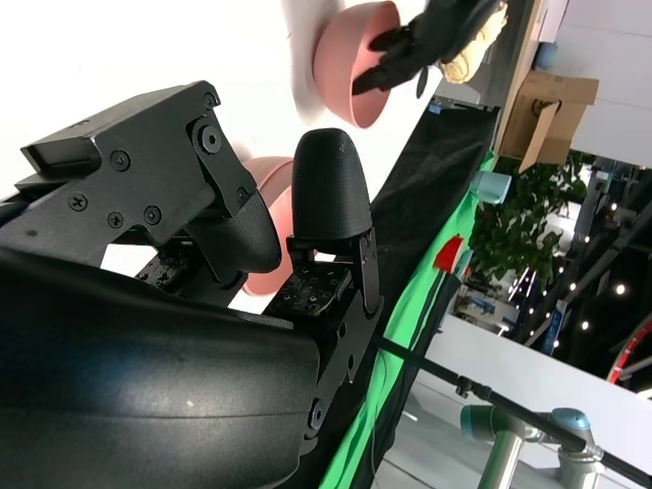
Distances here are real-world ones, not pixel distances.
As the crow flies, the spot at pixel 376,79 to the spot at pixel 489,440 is 1.7 metres.
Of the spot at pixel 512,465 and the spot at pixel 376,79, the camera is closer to the spot at pixel 376,79.
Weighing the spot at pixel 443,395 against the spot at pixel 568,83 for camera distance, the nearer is the spot at pixel 568,83.
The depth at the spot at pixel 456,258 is 0.9 metres.
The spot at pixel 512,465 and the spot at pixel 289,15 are 1.5 metres apart.
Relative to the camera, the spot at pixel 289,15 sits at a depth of 0.3 metres.
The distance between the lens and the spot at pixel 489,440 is 1.7 metres.
